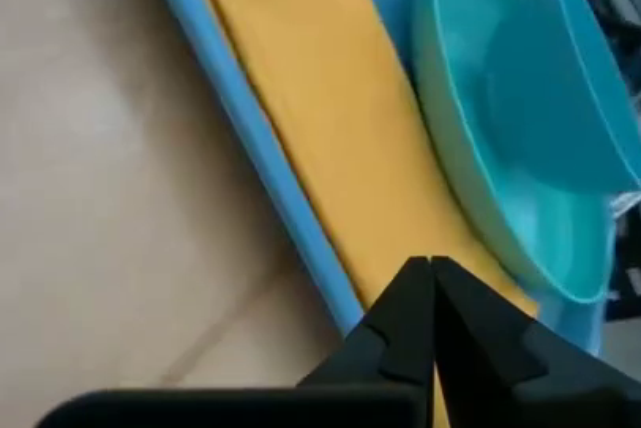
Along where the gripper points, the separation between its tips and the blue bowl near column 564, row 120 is 7.1 inches.
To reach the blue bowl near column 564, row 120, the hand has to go right.
